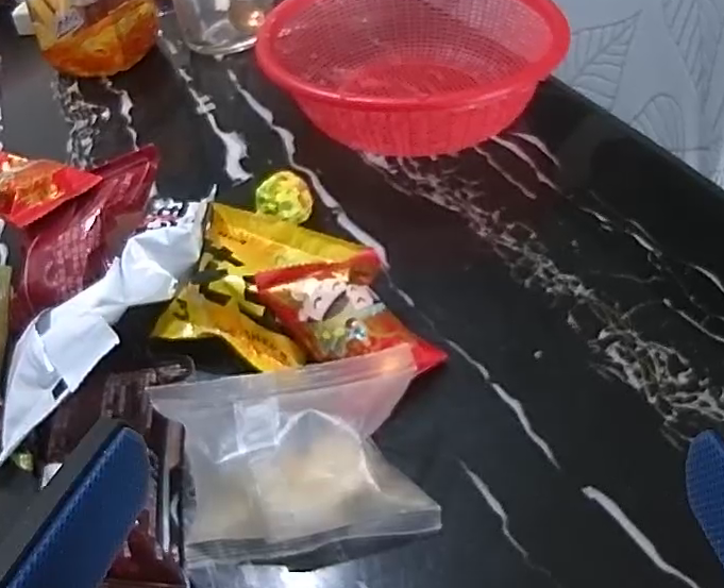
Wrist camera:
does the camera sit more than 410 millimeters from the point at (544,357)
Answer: No
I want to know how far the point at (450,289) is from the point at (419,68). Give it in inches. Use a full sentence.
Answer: The distance from the point at (450,289) to the point at (419,68) is 7.5 inches.
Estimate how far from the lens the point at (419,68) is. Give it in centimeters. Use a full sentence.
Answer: The estimated depth of the point at (419,68) from the camera is 41.6 centimeters.
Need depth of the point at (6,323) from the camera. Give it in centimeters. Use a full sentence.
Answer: The camera sees the point at (6,323) at a depth of 25.4 centimeters.
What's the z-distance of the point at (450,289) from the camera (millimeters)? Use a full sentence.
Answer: Looking through the camera, the point at (450,289) is about 295 millimeters away.
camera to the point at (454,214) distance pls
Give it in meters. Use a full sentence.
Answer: The range from the camera to the point at (454,214) is 0.327 meters.
